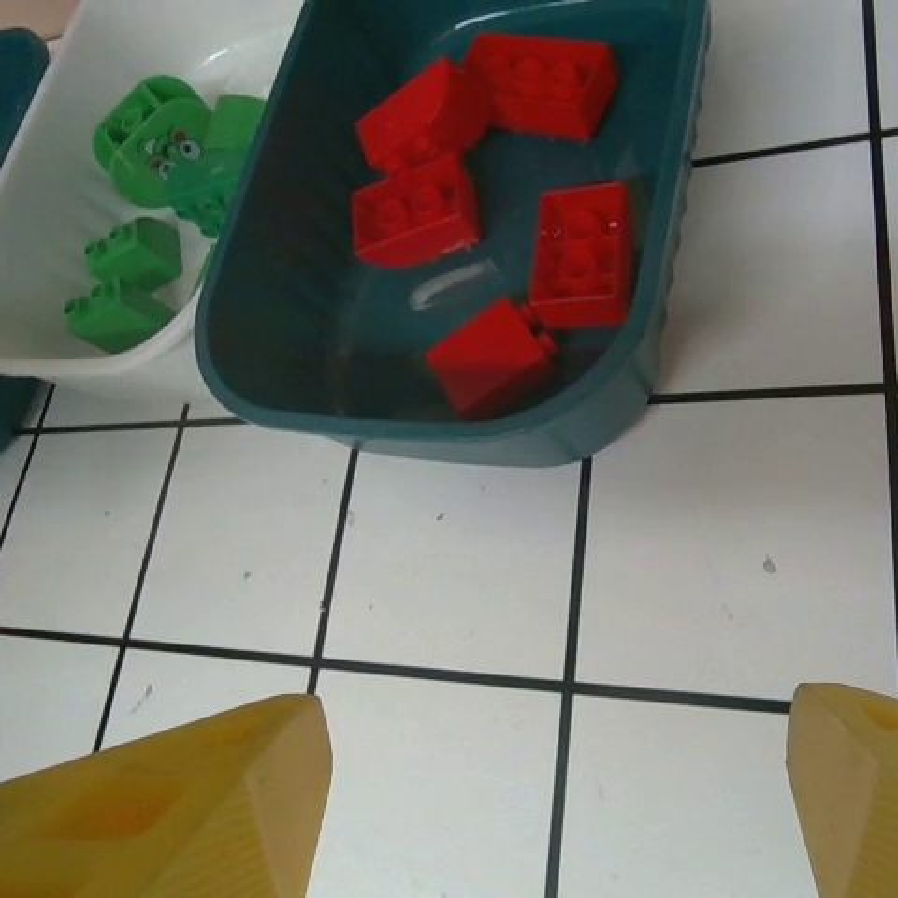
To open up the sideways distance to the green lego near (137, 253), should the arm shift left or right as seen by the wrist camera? right
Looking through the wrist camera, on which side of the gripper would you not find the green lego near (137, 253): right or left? right
